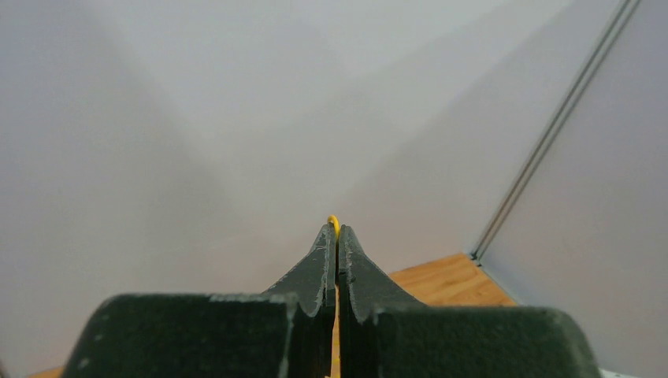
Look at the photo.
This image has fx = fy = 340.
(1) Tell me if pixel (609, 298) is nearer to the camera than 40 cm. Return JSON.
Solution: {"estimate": false}
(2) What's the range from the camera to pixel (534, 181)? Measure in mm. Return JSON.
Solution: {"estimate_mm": 978}
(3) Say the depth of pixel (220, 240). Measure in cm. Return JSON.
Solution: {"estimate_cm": 60.8}
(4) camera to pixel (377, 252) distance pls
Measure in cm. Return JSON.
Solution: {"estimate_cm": 84.8}
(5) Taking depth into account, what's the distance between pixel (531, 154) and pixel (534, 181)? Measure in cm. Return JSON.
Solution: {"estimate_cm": 7.8}
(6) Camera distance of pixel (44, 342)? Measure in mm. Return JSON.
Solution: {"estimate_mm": 548}
